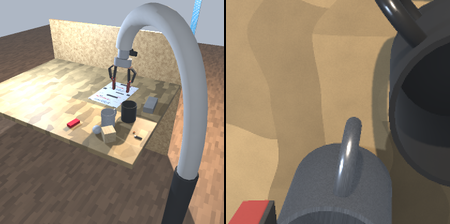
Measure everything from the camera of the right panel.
Query: How far apart are pixel (293, 108) and pixel (267, 57) in real space, point to point?
Result: about 3.8 centimetres
Query: pixel (293, 108) further than 80 centimetres from cam
Result: no
Query: I want to know how far pixel (267, 57) is from the camera.
Result: about 32.9 centimetres
Query: How far into the scene is pixel (247, 145), counting from the camera?
Result: about 35.5 centimetres
Query: What's the z-distance of pixel (296, 160) from the camera?
Result: about 35.6 centimetres
Query: How far from the camera would you say pixel (305, 22) is?
Result: about 31.8 centimetres
